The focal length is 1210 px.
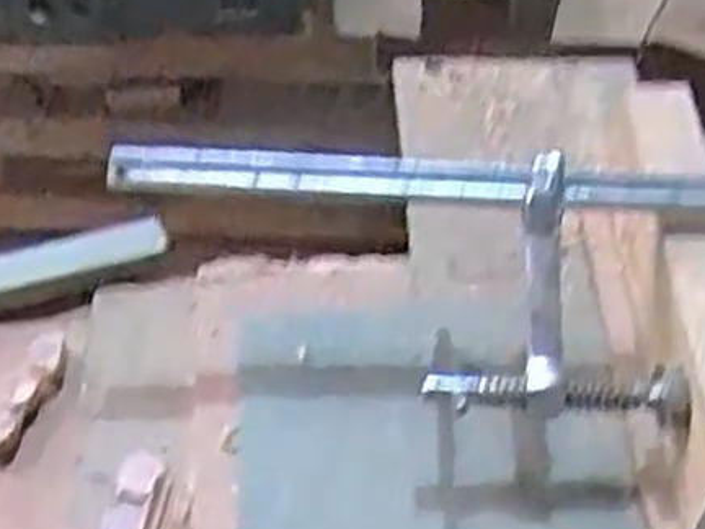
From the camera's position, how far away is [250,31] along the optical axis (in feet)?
2.91

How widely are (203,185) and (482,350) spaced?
0.14 metres

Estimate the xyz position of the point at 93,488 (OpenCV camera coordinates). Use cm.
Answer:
(-10.8, 9.4, 51.4)

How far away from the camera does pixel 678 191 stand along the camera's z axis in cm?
51.2

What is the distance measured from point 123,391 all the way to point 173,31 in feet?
1.29

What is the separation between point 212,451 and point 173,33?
0.43m

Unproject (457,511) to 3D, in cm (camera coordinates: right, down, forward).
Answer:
(4.5, 10.5, 50.7)

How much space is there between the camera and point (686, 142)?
1.834 ft

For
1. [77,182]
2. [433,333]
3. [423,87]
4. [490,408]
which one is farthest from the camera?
[77,182]

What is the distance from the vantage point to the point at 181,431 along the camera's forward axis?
52.8cm

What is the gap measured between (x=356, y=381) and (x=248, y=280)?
0.258 ft

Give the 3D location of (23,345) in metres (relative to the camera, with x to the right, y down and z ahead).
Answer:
(-0.148, 0.037, 0.558)

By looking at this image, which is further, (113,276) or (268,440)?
(113,276)

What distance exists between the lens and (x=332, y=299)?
0.59m

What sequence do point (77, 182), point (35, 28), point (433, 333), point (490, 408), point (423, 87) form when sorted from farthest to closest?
1. point (77, 182)
2. point (35, 28)
3. point (423, 87)
4. point (433, 333)
5. point (490, 408)

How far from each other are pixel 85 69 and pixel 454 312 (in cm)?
44.6

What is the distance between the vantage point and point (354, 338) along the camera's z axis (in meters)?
0.57

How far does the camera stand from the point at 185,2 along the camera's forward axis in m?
0.86

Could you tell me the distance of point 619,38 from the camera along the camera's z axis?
835 mm

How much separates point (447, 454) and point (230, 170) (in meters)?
0.15

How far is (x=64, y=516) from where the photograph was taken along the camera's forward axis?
506 millimetres

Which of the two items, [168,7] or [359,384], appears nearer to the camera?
[359,384]

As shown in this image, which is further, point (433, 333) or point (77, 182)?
point (77, 182)
